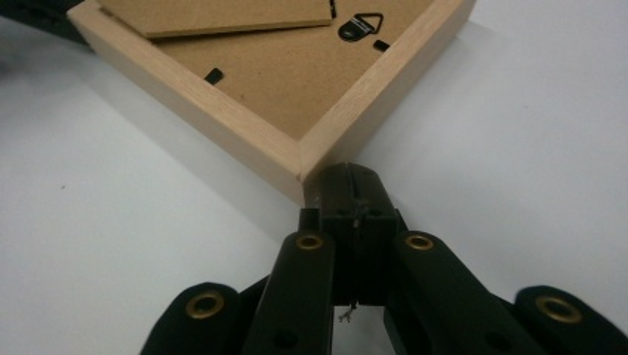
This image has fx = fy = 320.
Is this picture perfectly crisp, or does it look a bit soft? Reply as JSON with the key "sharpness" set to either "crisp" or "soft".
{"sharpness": "soft"}
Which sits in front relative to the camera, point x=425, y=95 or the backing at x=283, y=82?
the backing at x=283, y=82
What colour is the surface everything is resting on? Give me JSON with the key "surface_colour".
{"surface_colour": "white"}
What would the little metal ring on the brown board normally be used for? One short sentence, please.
It is normally used to hang the frame on a wall.
